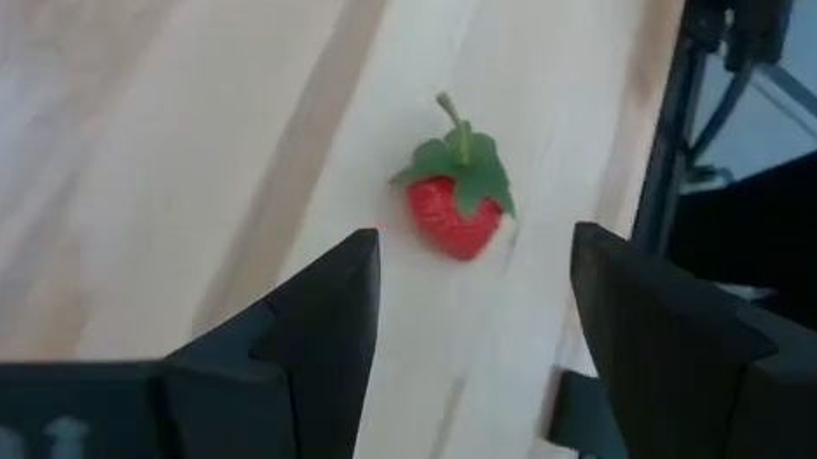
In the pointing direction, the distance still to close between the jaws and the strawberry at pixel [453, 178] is 5.7 cm.
